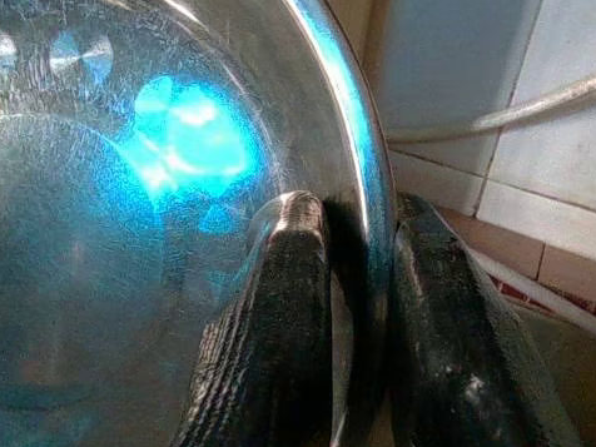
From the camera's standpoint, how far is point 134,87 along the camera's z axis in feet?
0.384

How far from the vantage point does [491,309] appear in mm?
63

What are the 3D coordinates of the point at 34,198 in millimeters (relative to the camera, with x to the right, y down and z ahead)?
(-65, -6, 125)

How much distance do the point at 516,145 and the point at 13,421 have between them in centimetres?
35.0

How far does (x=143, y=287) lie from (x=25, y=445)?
50mm

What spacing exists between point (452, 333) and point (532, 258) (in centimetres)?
33.1

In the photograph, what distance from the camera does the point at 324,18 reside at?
0.076 meters

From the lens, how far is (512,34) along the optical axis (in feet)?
1.122

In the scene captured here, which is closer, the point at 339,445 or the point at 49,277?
the point at 339,445

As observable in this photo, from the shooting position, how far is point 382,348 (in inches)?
3.05

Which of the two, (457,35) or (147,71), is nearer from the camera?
(147,71)

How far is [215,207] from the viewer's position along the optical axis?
0.116 metres

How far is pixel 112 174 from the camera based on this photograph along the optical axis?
0.396ft

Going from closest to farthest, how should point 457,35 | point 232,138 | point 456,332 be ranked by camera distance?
point 456,332
point 232,138
point 457,35

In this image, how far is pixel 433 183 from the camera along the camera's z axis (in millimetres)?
405

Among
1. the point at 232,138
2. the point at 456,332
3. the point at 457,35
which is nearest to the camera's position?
the point at 456,332

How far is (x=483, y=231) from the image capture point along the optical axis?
1.252ft

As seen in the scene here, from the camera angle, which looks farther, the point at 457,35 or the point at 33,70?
the point at 457,35

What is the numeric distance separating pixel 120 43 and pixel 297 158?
0.053 metres

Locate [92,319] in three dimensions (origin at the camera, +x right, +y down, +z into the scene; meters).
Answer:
(-0.050, 0.023, 0.125)

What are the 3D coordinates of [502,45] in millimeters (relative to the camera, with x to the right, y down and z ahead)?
(149, -129, 348)

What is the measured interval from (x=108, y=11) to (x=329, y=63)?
6.8 centimetres
